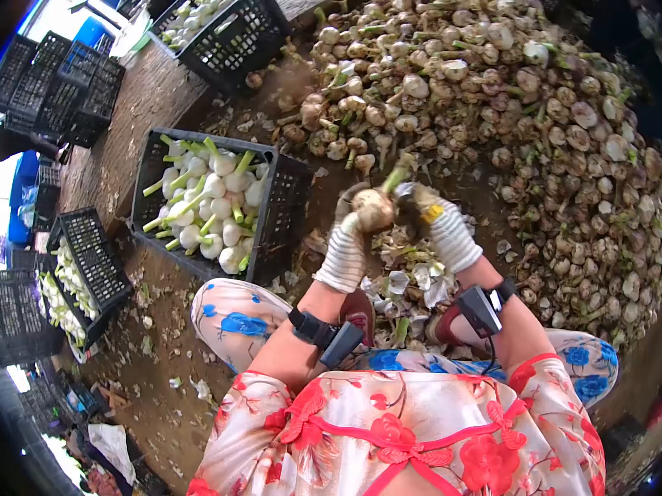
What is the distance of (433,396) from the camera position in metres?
0.213

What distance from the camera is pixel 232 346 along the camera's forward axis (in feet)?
1.139

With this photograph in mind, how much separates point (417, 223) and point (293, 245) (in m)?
0.365

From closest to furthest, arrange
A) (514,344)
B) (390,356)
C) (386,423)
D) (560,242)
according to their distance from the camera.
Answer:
(386,423), (514,344), (390,356), (560,242)

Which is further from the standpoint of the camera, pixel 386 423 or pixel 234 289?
pixel 234 289

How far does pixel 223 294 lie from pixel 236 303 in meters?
0.026

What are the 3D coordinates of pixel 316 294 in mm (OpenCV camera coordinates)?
(-19, 62, 335)

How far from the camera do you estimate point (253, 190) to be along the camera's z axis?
53.4 cm

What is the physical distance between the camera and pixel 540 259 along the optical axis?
0.507 m

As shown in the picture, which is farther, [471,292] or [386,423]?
[471,292]

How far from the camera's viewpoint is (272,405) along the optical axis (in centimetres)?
24.0

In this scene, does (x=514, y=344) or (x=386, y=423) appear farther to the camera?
(x=514, y=344)

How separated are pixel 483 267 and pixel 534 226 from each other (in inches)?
15.02

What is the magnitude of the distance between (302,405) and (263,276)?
0.369 meters

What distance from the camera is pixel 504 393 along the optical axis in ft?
0.626

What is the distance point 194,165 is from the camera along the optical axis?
0.526 m

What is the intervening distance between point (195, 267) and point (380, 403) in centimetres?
46.0

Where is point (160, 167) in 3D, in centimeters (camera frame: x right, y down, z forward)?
(-48.7, -22.0, 57.7)

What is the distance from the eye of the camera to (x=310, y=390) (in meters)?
0.244

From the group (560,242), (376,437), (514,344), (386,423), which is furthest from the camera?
(560,242)

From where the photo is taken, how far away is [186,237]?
508 mm

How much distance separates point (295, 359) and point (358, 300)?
0.302 metres

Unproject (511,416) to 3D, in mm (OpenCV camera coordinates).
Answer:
(165, 163, 154)
